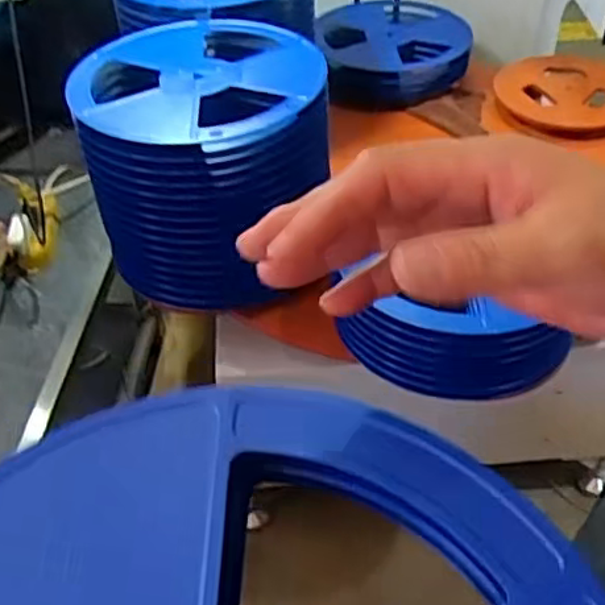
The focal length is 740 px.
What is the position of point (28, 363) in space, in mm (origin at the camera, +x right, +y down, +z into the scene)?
(-394, 88, 1090)

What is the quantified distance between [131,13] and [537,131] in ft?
2.384

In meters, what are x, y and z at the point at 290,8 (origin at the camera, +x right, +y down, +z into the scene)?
(-0.018, -0.468, 1.208)

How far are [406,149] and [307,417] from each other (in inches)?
5.16

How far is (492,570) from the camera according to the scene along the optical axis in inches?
10.68

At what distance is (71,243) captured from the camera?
130.3 centimetres

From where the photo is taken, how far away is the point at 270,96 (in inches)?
36.66

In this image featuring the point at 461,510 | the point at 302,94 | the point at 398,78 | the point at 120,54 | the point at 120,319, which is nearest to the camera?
the point at 461,510

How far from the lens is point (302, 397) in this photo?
324 millimetres

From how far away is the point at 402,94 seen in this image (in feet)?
4.784

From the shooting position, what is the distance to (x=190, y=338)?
5.127 feet

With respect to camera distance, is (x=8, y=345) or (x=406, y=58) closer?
(x=8, y=345)

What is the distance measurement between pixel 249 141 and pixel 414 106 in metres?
0.686

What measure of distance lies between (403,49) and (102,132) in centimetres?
78.2

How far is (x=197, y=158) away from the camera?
875 mm

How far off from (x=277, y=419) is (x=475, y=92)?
1.284 m

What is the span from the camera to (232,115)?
0.948 metres

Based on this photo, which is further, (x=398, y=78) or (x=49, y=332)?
(x=398, y=78)

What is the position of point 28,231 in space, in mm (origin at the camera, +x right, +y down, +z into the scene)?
(-433, -112, 1205)

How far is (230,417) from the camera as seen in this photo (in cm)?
32.1

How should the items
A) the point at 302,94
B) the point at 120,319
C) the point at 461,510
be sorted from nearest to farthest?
the point at 461,510, the point at 302,94, the point at 120,319

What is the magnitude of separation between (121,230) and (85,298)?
29.8 centimetres

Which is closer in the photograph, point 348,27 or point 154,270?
point 154,270
